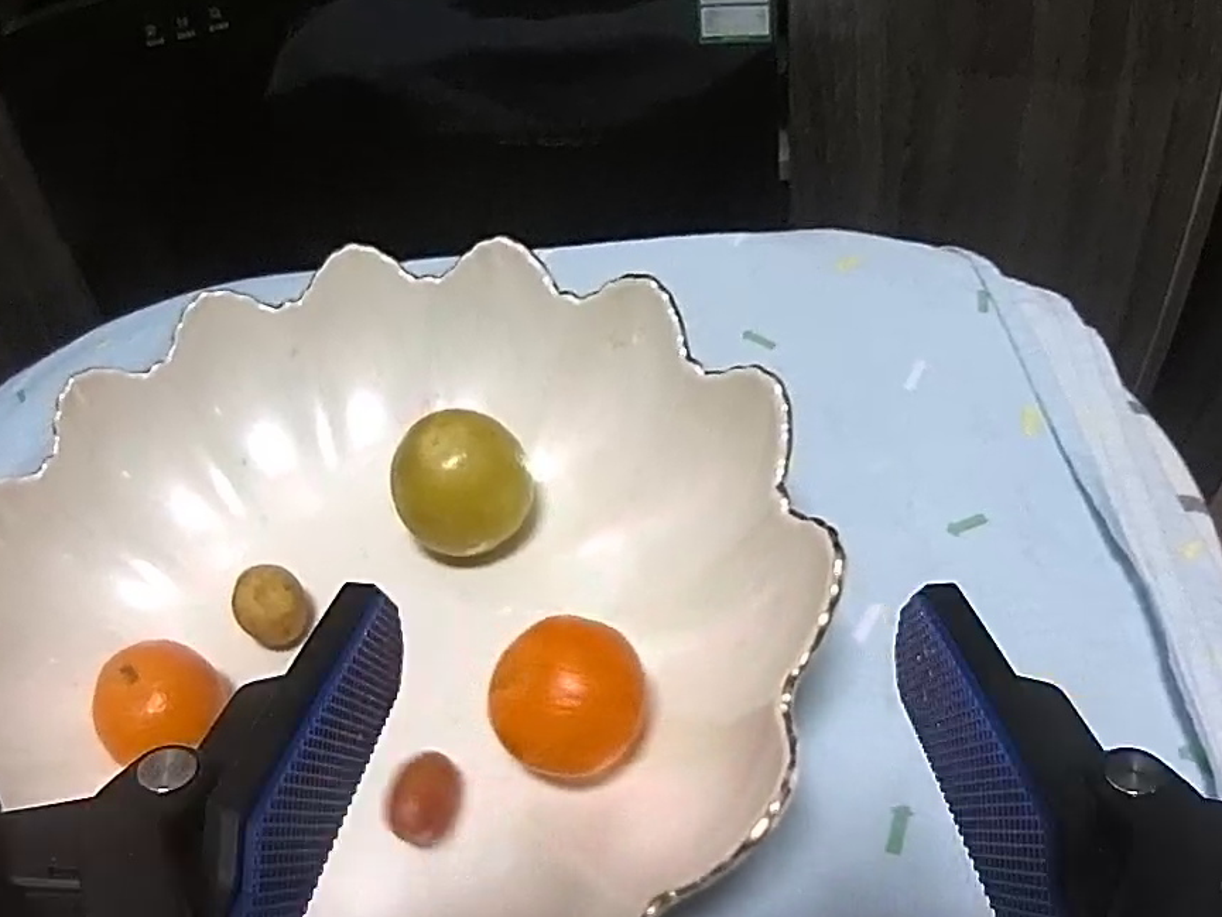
(1) To find the white scalloped dish at (184,445) in a copy of this photo rotated 180 degrees, should you look on the right or left?
Solution: right
(2) Is the right half of the image free of the red grape at (425,797)?
Solution: yes
(3) If someone accidentally deleted half the image and the small brown fruit at (271,606) survived, which half went, right or left?
Solution: right
(4) Calling sorted(objects, key=lambda o: o.y) on pixel coordinates with y pointing down, which is first, the red grape at (425,797) or the small brown fruit at (271,606)?
Solution: the small brown fruit
(5) If the hand sits mid-frame, which side of it, right or left, has more room to spare because of the small brown fruit at (271,606)?
Solution: right
(6) If the image were displayed upside down on a monitor, which of the small brown fruit at (271,606) or the red grape at (425,797) would a viewer see further up the screen?
Solution: the red grape
